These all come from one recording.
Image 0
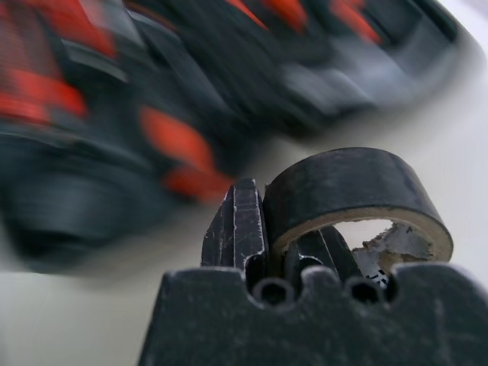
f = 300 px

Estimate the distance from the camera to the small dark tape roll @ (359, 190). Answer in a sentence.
Looking through the camera, the small dark tape roll @ (359, 190) is about 7.0 cm away.
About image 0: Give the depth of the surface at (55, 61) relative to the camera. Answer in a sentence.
The camera is separated from the surface at (55, 61) by 17.6 cm.
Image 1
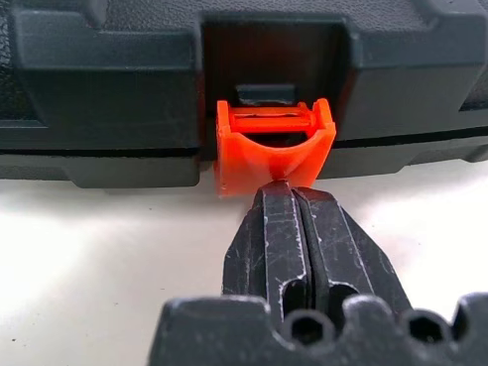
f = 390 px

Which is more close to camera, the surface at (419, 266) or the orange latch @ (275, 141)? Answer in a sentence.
From the camera's viewpoint, the closer of the surface at (419, 266) and the orange latch @ (275, 141) is the orange latch @ (275, 141).
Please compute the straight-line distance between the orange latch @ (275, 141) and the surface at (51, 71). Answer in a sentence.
Taking depth into account, the orange latch @ (275, 141) and the surface at (51, 71) are 5.0 cm apart.
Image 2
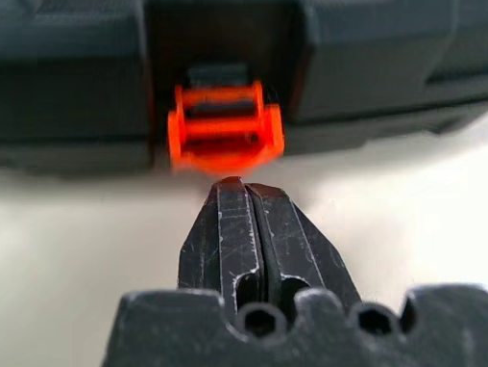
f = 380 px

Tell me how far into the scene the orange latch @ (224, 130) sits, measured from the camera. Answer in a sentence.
From where the picture was taken, the orange latch @ (224, 130) is about 9.5 cm away.
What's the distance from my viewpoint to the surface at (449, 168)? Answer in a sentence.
From the viewpoint of this photo, the surface at (449, 168) is 14.5 cm away.
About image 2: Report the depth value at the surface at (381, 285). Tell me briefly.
The surface at (381, 285) is at a depth of 12.4 cm.
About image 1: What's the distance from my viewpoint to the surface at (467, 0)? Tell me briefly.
The camera depth at the surface at (467, 0) is 9.7 cm.
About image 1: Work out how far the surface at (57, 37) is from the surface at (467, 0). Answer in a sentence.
A straight line from the surface at (57, 37) to the surface at (467, 0) would be 9.8 cm long.
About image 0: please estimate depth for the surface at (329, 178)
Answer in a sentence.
In camera coordinates, the surface at (329, 178) has a depth of 7.5 cm.
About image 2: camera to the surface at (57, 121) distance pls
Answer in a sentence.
From the look of it, the surface at (57, 121) is 8.9 cm from the camera.
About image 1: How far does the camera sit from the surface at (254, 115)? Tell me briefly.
The surface at (254, 115) is at a depth of 9.6 cm.
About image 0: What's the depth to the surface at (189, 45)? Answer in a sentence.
Seen from the camera, the surface at (189, 45) lies at a depth of 18.7 cm.
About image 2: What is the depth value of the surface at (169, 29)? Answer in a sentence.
The surface at (169, 29) lies at roughly 8.4 cm from the camera.
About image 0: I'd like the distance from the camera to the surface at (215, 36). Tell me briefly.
The surface at (215, 36) sits 18.5 cm from the camera.
